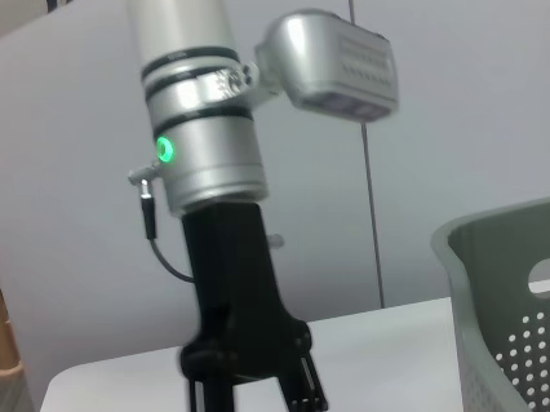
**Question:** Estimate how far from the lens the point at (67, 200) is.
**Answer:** Looks like 78.3 centimetres.

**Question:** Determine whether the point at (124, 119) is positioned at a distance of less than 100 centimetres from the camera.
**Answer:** yep

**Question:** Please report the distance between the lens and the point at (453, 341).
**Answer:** Approximately 70.2 centimetres.

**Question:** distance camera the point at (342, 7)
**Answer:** The point at (342, 7) sits about 73.2 centimetres away.

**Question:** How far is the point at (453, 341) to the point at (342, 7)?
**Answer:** My estimate is 32.4 centimetres.

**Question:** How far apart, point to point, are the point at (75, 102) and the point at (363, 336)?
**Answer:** It comes to 35.2 centimetres.

